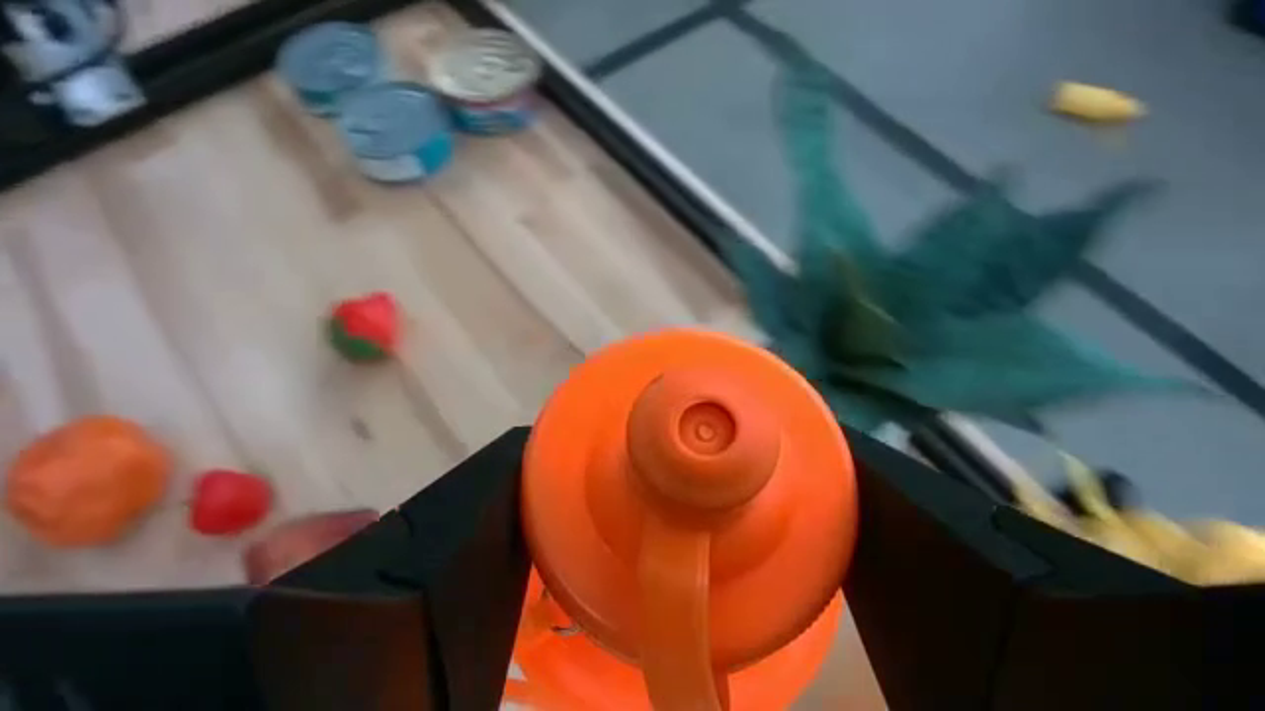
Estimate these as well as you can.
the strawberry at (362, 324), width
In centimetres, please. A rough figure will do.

The real-world width of the strawberry at (362, 324) is close to 4 cm.

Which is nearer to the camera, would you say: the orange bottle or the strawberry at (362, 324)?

Of the orange bottle and the strawberry at (362, 324), the lower depth value goes to the orange bottle.

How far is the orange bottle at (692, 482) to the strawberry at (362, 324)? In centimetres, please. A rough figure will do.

A string stretched from the orange bottle at (692, 482) to the strawberry at (362, 324) would measure 39 cm.

